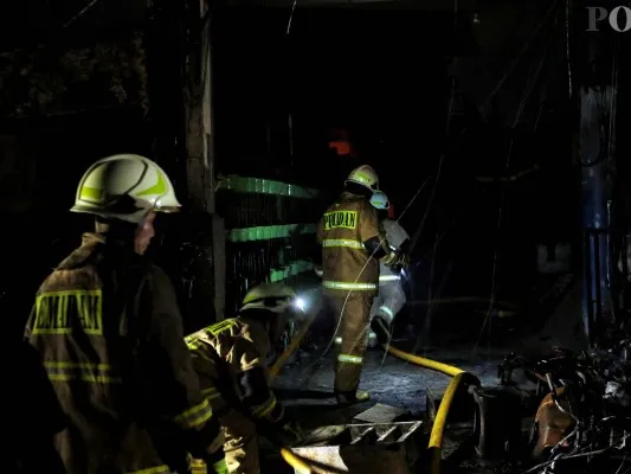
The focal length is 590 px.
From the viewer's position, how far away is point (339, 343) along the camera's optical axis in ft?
23.5

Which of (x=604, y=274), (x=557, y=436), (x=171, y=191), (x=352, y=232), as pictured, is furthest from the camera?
(x=604, y=274)

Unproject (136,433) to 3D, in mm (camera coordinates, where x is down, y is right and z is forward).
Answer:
(977, -891, 2993)

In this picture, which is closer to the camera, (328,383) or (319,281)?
(328,383)

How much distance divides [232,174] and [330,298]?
2.12 meters

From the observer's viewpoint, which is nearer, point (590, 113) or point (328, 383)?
point (328, 383)

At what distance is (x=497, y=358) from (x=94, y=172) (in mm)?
7729

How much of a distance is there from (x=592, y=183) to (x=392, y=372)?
5937 millimetres

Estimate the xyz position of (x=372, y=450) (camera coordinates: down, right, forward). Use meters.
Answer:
(1.45, 0.39, 4.01)

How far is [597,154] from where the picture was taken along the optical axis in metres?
10.9

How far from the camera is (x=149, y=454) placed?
3022mm

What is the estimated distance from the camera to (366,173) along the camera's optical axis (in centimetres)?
744

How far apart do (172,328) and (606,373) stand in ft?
19.8

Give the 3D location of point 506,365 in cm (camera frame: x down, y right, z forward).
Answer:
(154, 229, 706)

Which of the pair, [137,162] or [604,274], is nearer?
[137,162]

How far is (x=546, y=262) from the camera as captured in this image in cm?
1618

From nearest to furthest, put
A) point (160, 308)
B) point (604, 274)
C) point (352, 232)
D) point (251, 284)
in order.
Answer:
point (160, 308) → point (352, 232) → point (251, 284) → point (604, 274)

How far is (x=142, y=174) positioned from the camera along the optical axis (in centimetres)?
326

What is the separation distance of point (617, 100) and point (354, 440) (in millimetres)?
8214

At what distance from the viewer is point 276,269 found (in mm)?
9738

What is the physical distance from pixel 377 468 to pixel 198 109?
3.88 meters

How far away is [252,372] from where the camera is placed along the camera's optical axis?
3.59 m

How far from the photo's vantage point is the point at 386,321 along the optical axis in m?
9.62
